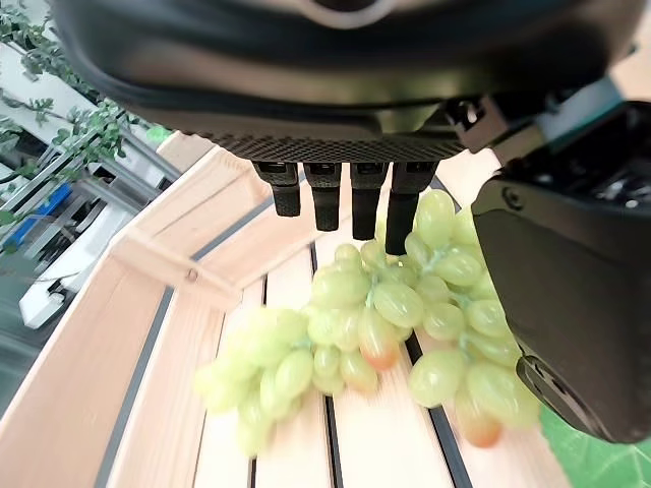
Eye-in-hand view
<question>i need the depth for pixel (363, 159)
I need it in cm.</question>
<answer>8.4 cm</answer>
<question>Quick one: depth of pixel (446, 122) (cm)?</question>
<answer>6.4 cm</answer>
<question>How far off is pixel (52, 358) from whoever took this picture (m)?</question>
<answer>0.221 m</answer>
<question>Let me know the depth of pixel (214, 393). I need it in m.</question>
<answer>0.187 m</answer>
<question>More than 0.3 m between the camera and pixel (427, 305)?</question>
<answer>no</answer>
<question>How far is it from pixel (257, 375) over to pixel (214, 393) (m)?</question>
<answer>0.027 m</answer>
